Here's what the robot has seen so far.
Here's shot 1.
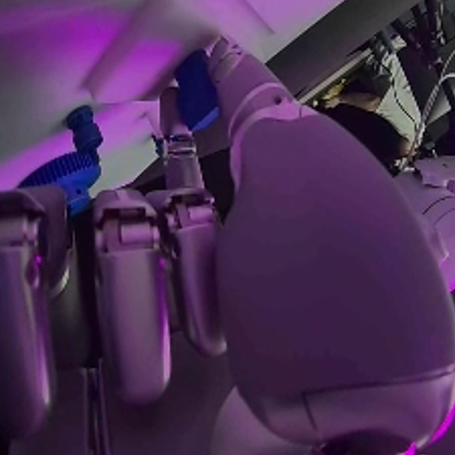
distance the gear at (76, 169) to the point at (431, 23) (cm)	79.2
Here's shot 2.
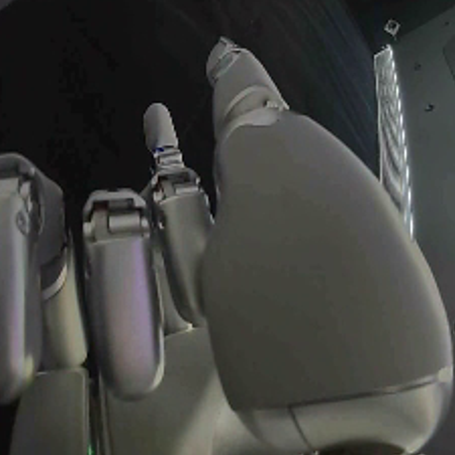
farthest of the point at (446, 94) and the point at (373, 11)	point at (373, 11)
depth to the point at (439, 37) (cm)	186.6
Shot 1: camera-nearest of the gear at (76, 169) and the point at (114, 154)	gear at (76, 169)
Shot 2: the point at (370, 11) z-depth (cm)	223.9
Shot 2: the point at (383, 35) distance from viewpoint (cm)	232.5
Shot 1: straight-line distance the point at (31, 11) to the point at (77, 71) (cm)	3.6
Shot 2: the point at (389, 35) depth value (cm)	231.2
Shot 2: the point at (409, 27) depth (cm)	219.8
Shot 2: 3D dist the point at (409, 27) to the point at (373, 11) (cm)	45.8
